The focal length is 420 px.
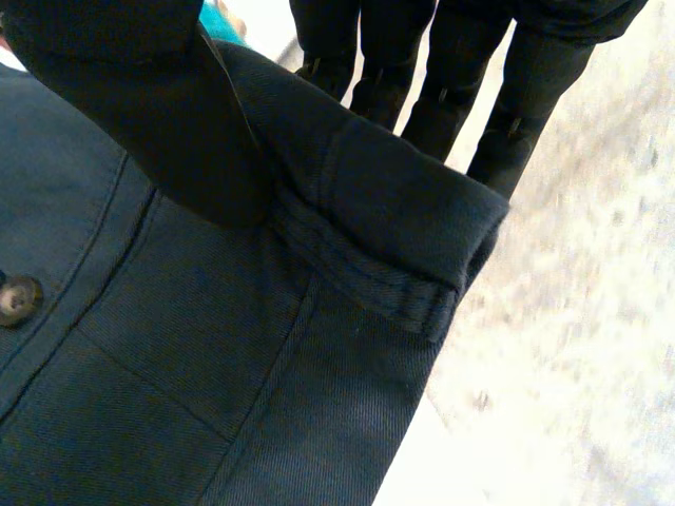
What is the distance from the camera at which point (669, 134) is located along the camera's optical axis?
18.48 inches

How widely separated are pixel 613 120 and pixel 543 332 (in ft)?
0.918

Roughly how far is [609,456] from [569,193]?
32.2cm

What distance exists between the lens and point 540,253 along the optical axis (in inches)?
21.90

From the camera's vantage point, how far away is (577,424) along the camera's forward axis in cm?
50.8

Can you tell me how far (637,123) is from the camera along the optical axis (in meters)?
0.491

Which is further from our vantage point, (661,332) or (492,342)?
(492,342)

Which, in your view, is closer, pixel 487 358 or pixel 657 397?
pixel 657 397

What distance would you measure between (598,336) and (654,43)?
353mm

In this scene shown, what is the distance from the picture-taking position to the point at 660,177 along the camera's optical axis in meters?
0.472

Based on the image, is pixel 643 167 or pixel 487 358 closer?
pixel 643 167

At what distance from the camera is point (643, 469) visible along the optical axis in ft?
1.515

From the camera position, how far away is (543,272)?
0.551 m

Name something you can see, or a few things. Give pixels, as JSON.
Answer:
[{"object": "folded waistband", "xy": [370, 211]}, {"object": "button", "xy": [17, 297]}]

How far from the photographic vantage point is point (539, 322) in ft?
1.798

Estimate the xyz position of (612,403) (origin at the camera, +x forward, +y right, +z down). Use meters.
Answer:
(0.487, 0.330, 0.182)

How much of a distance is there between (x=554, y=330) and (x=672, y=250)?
0.159 meters

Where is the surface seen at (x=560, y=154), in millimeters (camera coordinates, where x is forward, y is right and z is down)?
(548, 301, -127)
